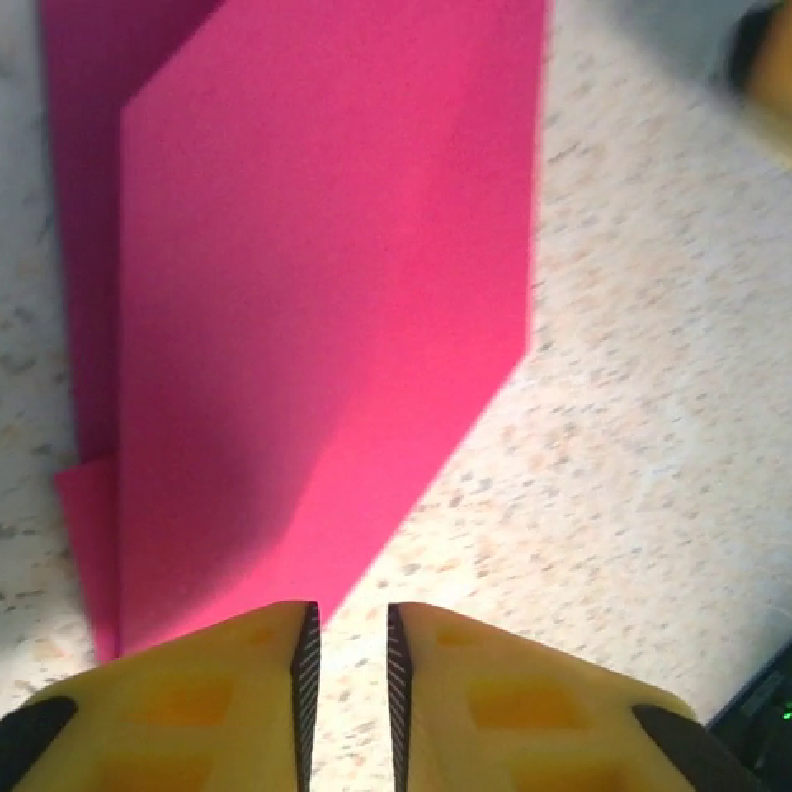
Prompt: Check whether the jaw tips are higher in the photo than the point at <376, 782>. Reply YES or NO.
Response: YES

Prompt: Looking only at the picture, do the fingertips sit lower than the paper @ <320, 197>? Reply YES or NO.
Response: YES

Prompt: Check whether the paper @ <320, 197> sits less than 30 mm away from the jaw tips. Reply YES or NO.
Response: NO

